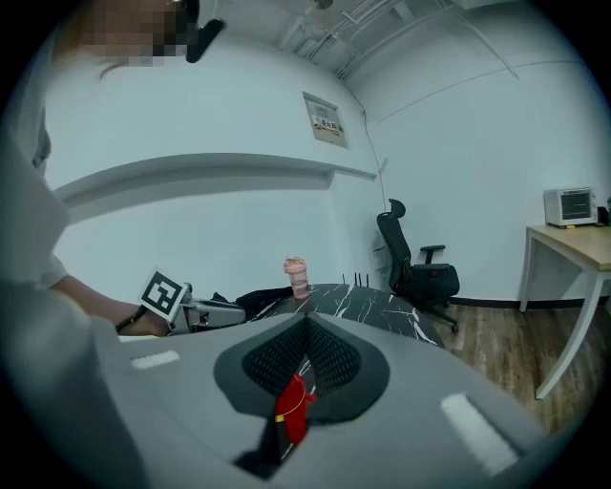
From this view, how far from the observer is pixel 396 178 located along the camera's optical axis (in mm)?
1305

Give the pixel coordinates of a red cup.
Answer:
(291,411)

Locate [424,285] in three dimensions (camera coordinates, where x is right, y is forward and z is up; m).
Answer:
(0.862, 0.869, -0.317)

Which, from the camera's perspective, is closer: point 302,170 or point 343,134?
point 302,170

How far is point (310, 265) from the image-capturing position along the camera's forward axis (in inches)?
41.36

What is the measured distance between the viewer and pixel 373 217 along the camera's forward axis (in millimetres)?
1386

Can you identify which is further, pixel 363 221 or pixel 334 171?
pixel 363 221

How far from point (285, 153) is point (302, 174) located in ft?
0.907

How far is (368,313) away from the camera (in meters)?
0.389

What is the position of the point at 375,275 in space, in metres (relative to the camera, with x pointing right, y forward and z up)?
(0.682, 1.344, -0.334)

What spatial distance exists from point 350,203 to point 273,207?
66.3 centimetres

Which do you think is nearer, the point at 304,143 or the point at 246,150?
the point at 246,150

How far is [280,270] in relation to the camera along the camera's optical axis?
91.1cm

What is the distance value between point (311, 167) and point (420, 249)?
1291 mm

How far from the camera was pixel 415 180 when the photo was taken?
3.806 ft

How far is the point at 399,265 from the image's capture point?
993mm

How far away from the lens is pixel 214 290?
680mm

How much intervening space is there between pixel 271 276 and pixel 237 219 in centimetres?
40.4
